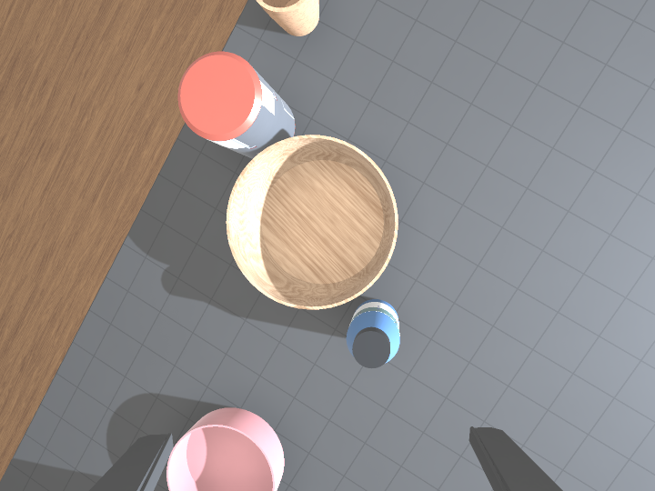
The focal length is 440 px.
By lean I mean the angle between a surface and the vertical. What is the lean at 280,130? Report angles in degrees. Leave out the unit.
0
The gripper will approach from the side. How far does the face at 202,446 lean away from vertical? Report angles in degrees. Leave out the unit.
90
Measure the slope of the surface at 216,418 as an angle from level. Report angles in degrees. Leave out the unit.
89
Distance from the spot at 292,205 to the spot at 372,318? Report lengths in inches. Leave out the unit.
6
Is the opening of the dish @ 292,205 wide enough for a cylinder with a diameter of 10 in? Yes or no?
No
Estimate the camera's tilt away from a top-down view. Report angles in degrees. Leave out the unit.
9
